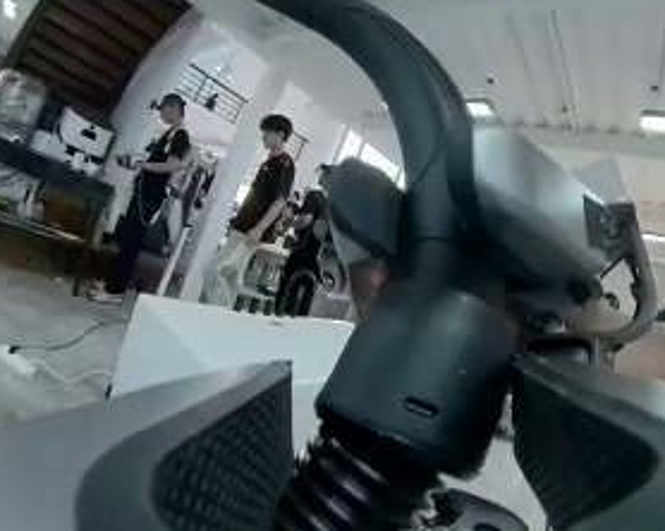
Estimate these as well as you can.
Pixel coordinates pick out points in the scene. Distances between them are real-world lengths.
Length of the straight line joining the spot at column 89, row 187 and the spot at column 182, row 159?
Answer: Straight line: 71.7 cm.
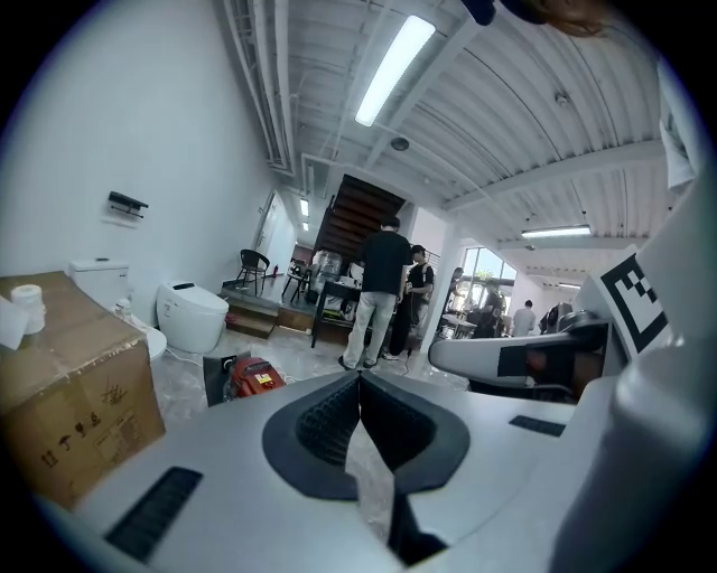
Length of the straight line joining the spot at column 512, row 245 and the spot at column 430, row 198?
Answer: Straight line: 238.0 cm.
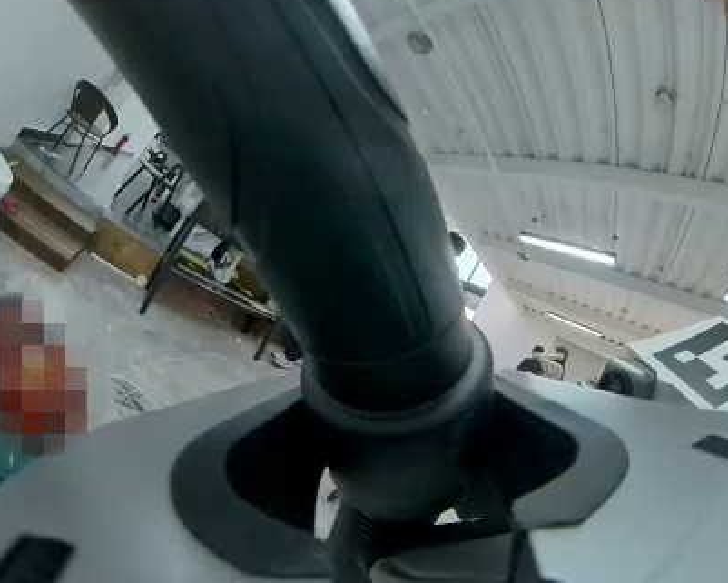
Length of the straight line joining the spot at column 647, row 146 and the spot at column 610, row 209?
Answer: Straight line: 95.6 cm.
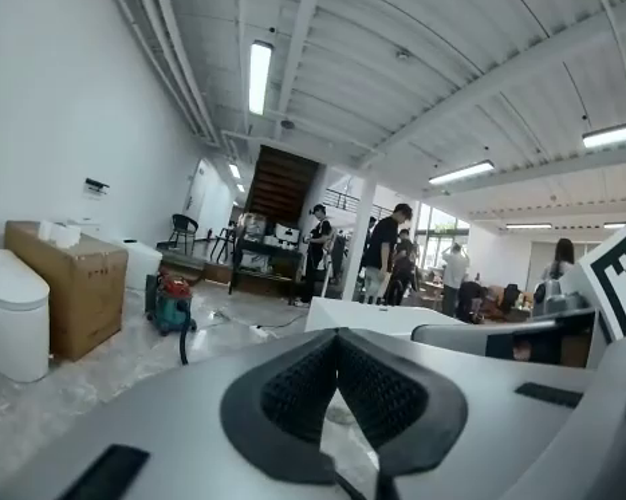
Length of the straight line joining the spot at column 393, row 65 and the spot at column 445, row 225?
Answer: Straight line: 469.7 cm.
